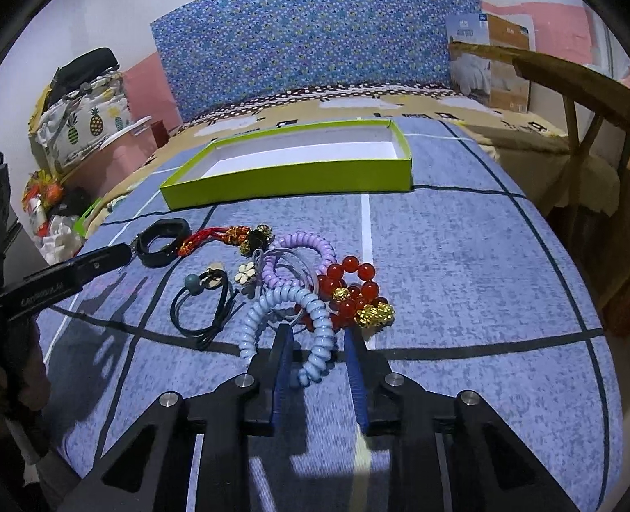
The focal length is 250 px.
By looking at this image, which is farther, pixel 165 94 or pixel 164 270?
pixel 165 94

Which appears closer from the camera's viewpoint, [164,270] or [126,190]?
[164,270]

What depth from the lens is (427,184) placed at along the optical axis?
224 mm

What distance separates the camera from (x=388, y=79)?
114.5cm

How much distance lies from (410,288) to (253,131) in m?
0.778

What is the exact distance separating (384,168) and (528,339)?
0.174 m

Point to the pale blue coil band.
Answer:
(291, 321)

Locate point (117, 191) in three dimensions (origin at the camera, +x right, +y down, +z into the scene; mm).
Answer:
(-648, -223, 625)

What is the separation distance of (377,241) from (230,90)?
1514 millimetres

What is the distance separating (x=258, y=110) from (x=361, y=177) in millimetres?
1078

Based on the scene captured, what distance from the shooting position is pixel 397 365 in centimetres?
11.0

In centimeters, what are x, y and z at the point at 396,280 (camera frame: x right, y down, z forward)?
(5.0, 1.5, 15.0)

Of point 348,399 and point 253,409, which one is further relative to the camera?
point 348,399

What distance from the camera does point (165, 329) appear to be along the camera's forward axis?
14.6 centimetres

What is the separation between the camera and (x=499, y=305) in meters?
0.121

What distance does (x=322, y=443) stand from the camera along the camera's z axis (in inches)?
3.49

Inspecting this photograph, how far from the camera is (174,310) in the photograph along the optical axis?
15.4cm

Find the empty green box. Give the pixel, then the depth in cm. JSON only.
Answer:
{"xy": [286, 180], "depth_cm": 22.9}

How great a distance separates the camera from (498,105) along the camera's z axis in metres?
0.804
